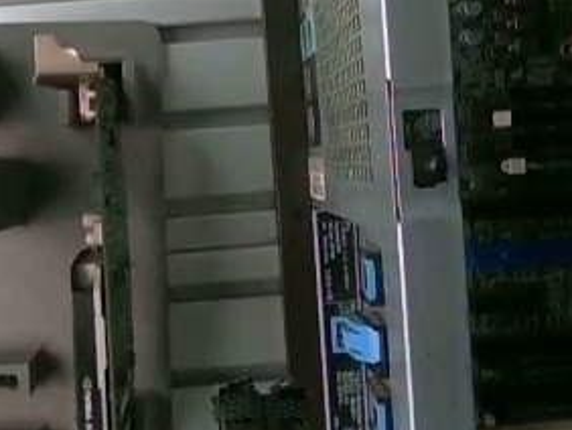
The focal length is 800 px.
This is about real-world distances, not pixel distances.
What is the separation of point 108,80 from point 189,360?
0.473 ft

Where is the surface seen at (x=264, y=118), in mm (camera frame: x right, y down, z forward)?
(-10, -45, 368)

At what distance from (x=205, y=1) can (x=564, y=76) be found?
0.534 ft

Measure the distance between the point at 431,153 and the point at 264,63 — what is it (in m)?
0.177

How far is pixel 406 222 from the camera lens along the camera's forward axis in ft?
0.671

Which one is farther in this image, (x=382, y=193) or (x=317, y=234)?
(x=317, y=234)

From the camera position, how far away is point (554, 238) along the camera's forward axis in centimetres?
36.3

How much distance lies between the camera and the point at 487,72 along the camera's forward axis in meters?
0.355

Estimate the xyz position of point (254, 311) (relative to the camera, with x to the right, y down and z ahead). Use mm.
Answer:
(-15, 44, 374)

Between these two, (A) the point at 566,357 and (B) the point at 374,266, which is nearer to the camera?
(B) the point at 374,266

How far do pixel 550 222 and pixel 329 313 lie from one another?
105 mm

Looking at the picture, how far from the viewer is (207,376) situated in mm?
373

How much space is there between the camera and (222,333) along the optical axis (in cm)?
37.3

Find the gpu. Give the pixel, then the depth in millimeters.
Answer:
(102,276), 287 millimeters

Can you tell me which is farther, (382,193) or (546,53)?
(546,53)

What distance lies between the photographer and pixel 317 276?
0.358 meters

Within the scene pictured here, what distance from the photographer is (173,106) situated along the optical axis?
0.363m

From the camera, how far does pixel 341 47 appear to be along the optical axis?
25.7cm
